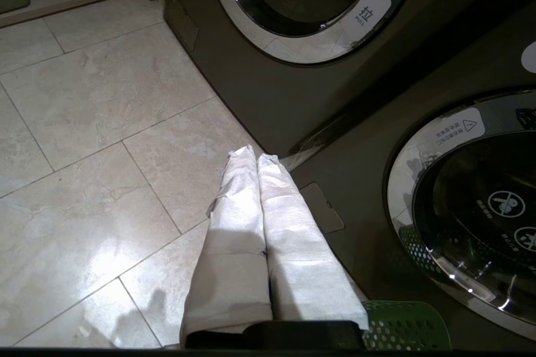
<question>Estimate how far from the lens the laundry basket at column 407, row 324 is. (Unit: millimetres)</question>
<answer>~846 mm</answer>
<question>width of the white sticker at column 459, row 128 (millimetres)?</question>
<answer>~56 mm</answer>
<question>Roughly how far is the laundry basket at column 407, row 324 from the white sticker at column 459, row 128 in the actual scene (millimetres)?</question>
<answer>~535 mm</answer>
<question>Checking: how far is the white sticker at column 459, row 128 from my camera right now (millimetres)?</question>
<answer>~596 mm</answer>
